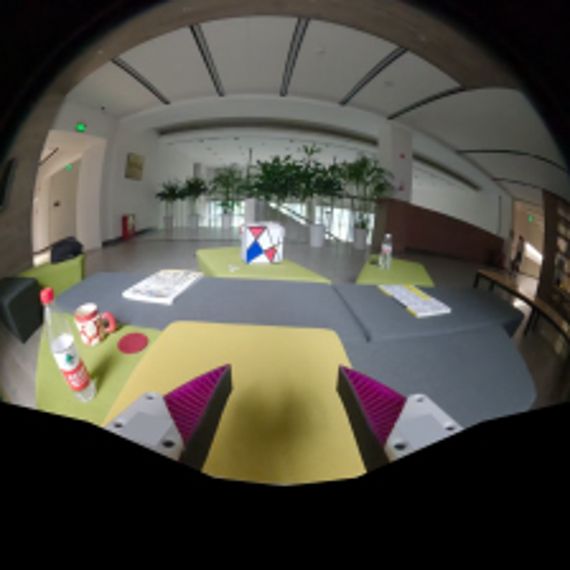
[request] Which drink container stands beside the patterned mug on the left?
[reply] A clear plastic bottle with a red cap stands next to the mug.
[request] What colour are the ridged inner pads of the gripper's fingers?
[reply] Magenta purple
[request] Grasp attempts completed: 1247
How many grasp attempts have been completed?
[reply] 1247 grasp attempts
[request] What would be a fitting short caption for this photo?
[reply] Robot gripper in a bright lounge
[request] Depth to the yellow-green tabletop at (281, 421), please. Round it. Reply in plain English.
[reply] Close to 0.3 meters.
